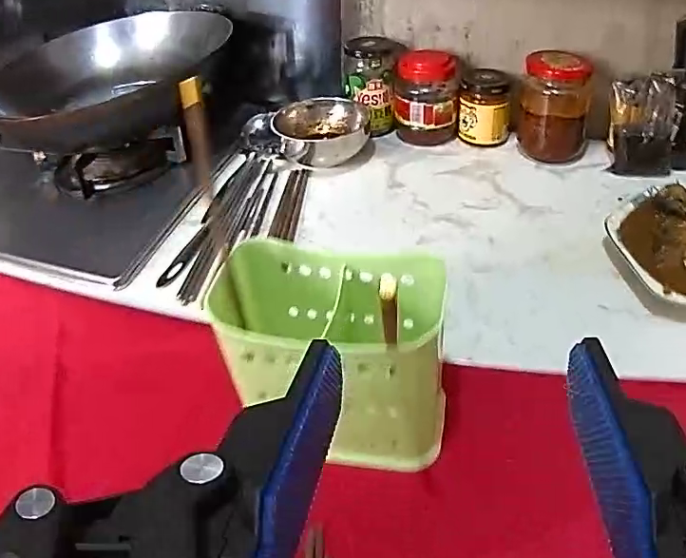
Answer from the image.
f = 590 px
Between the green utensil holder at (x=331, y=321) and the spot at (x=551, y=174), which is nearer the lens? the green utensil holder at (x=331, y=321)
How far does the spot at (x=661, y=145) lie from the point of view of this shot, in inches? 25.4 inches
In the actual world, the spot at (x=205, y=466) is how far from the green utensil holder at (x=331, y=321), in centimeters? 32.6 centimeters
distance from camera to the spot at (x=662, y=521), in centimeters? 6.5 centimeters
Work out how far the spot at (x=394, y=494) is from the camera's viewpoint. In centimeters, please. 38.9 centimeters
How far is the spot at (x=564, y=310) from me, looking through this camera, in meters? 0.509 meters
